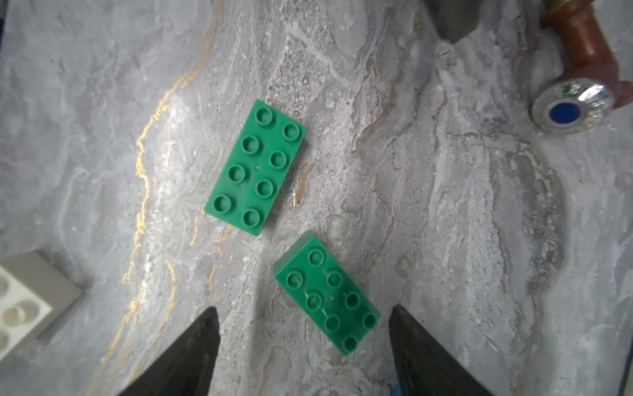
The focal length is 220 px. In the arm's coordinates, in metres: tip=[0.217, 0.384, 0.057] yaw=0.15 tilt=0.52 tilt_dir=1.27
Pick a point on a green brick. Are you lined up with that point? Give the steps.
Green brick: at (311, 275)
Spot straight below the gripper: (294, 289)
Error right in the image: about 0.009 m
Error up in the image: about 0.007 m
Image right, in the arm's axes = (cos(yaw), sin(yaw)) = (cos(0.15), sin(0.15)) = (0.989, 0.149)
Image up, in the arm's axes = (-sin(yaw), cos(yaw)) = (-0.149, 0.989)
Move = error right * image right + error up * image up = 0.009 * (0.989, 0.149) + 0.007 * (-0.149, 0.989) = (0.008, 0.008) m
Goal = tip + move = (0.217, 0.384) + (0.008, 0.008) = (0.225, 0.392) m
Distance to move = sqrt(0.008^2 + 0.008^2) = 0.011 m
Lined up (within 0.02 m)? 0.011 < 0.02, so yes
